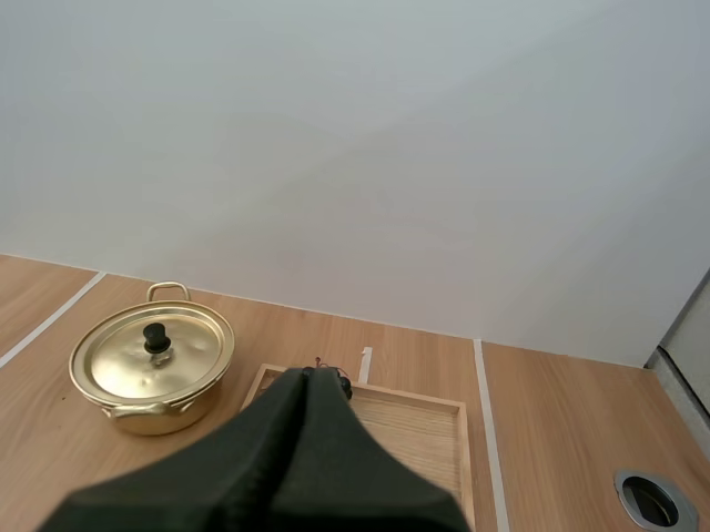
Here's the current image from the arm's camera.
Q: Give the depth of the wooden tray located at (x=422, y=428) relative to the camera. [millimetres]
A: 511 mm.
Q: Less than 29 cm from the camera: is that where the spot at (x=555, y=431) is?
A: No.
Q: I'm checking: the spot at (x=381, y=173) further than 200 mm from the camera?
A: Yes.
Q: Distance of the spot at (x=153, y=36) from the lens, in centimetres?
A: 48.9 cm.
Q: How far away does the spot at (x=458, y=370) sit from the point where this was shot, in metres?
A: 0.610 m.
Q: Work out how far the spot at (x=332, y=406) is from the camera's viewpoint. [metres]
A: 0.092 m.
